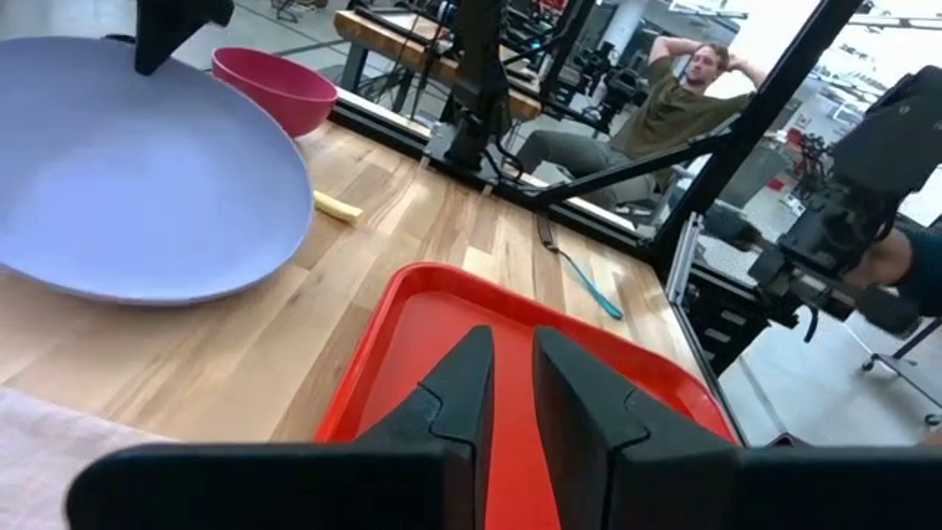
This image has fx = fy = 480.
Input: In this picture, the cloth at column 53, row 439 is left of the gripper or right? Answer in a sentence.
Output: Relative to the gripper, the cloth at column 53, row 439 is on the left.
Input: How far must the end effector move forward until its tips are level with the cloth at column 53, row 439? (in centimetres) A rough figure will do. Answer in a sentence.
Output: Along the gripper's pointing direction, the cloth at column 53, row 439 lies ahead of the fingertips by 9 centimeters.
Input: Give the up/down error between the gripper's forward axis and the cloth at column 53, row 439, measured in the wrist camera view. (in centimetres) A rough figure will do. Answer in a sentence.
Output: Aligning the fingers with the cloth at column 53, row 439, as seen in the wrist camera, takes a vertical move of 10 centimeters down.
